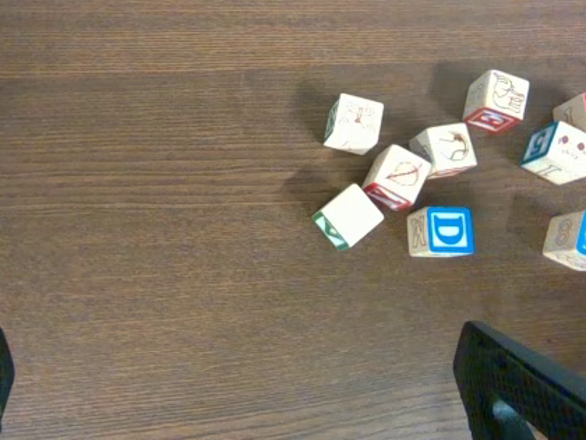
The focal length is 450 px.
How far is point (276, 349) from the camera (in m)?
0.299
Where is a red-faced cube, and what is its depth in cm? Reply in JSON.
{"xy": [497, 91], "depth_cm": 31.6}
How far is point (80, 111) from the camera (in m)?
0.331
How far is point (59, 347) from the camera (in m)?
0.293
